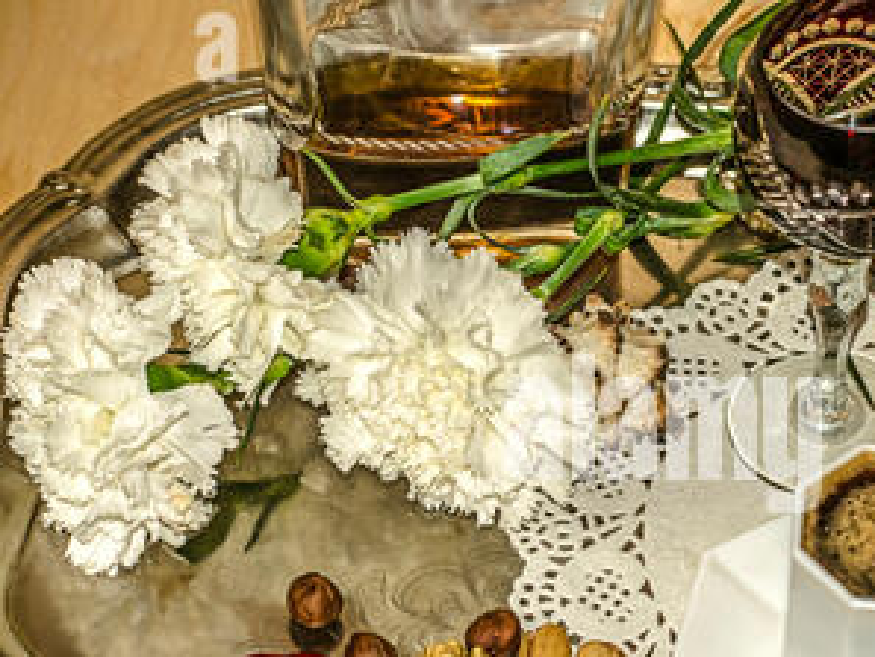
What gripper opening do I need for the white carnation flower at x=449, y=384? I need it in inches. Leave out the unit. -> 3.6
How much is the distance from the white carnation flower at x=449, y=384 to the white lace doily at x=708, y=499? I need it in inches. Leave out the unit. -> 4.2
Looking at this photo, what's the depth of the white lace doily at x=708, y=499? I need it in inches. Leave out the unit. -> 36.6
